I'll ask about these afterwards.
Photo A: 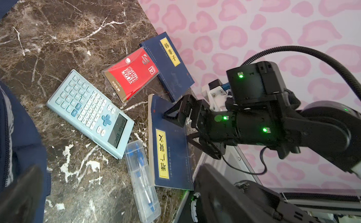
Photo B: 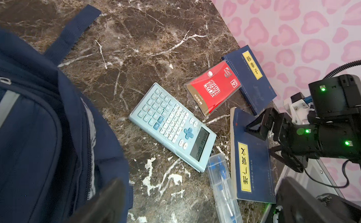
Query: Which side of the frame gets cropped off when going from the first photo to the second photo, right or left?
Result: right
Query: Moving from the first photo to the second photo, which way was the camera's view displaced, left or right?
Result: left
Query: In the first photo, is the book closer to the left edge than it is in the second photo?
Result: yes
